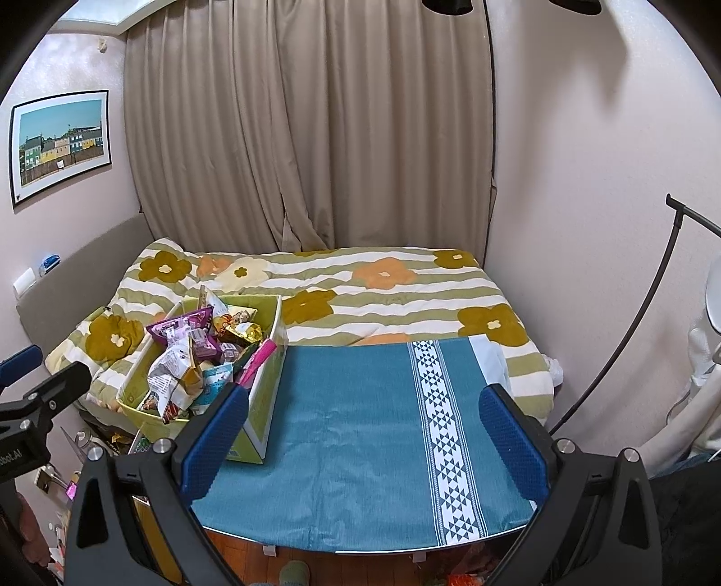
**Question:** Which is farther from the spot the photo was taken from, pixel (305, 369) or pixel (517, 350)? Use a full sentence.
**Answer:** Looking at pixel (305, 369) and pixel (517, 350), the one further back is pixel (517, 350).

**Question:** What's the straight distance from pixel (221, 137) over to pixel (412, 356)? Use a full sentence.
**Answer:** The vector from pixel (221, 137) to pixel (412, 356) has a length of 155.6cm.

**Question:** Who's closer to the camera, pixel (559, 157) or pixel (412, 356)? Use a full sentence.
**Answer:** Between pixel (559, 157) and pixel (412, 356), the one more in the foreground is pixel (412, 356).

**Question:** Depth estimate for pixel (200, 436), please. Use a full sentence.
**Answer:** Along the camera's viewing axis, pixel (200, 436) is 7.8cm out.

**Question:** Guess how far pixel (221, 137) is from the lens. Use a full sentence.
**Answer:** The range from the camera to pixel (221, 137) is 122.2cm.

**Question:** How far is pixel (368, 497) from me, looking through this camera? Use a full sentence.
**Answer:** Measured from the camera, pixel (368, 497) is 32.8cm away.

